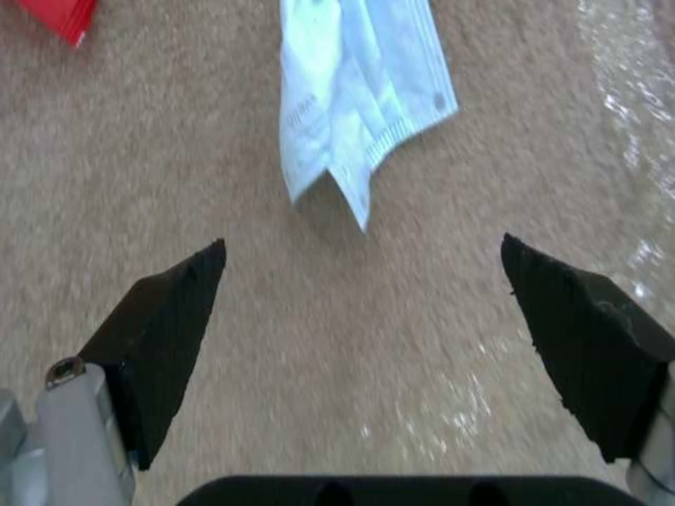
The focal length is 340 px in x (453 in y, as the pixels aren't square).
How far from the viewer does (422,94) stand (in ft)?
0.591

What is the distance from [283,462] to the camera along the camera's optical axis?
0.640 feet

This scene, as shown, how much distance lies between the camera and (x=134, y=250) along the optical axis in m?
0.187

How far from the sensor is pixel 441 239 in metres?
0.193

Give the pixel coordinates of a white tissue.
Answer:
[358,99]

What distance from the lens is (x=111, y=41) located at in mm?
182

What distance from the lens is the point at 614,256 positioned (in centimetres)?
19.7

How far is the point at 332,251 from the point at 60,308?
150 mm

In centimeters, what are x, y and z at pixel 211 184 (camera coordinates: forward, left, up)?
(18.7, 6.9, 2.9)

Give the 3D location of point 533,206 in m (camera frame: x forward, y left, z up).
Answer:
(0.195, -0.111, 0.020)

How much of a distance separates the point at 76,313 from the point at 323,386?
0.457 feet

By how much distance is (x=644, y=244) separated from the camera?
0.198 meters

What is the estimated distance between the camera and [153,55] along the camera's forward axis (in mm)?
183

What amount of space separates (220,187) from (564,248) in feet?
0.643
